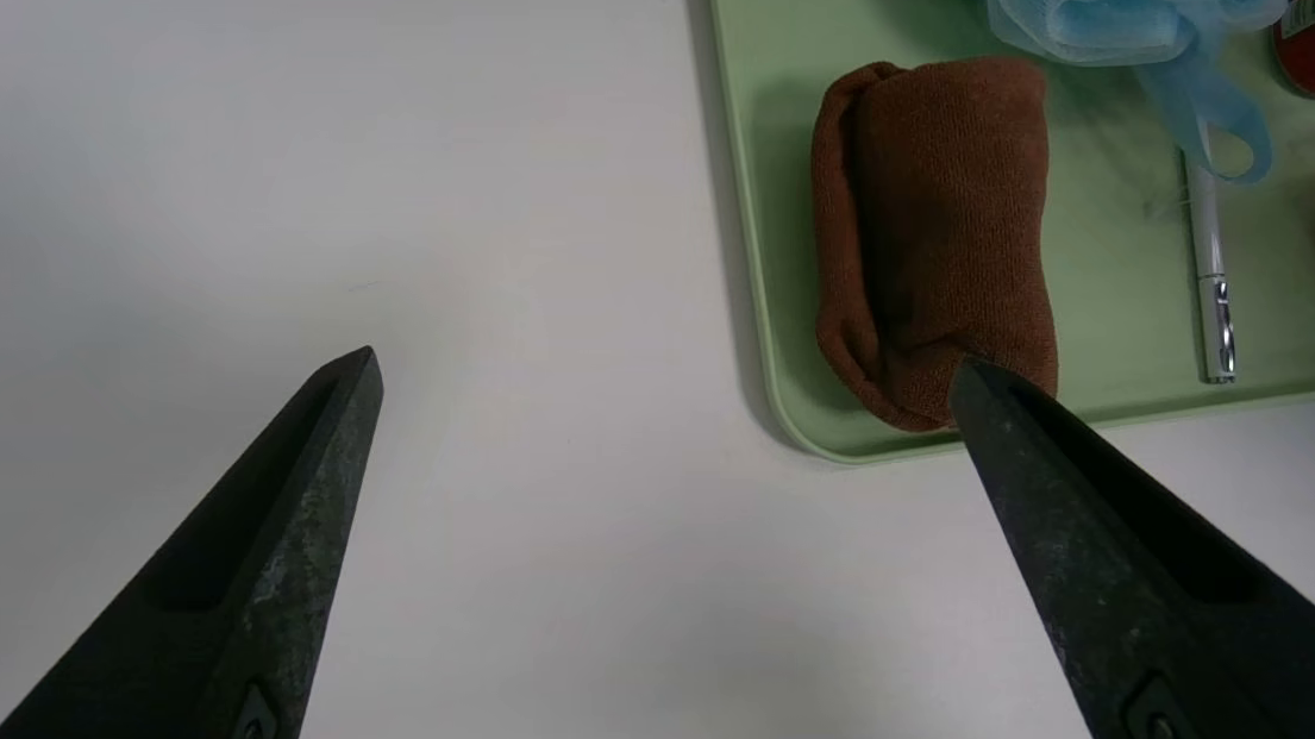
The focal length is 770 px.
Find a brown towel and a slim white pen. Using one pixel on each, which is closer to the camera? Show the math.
Brown towel: at (931, 148), depth ≈ 25.4 cm
Slim white pen: at (1201, 180), depth ≈ 33.3 cm
Comparison: 25.4 < 33.3
Answer: brown towel
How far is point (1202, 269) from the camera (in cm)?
33.1
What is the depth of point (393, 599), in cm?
27.9
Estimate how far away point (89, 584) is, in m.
0.265
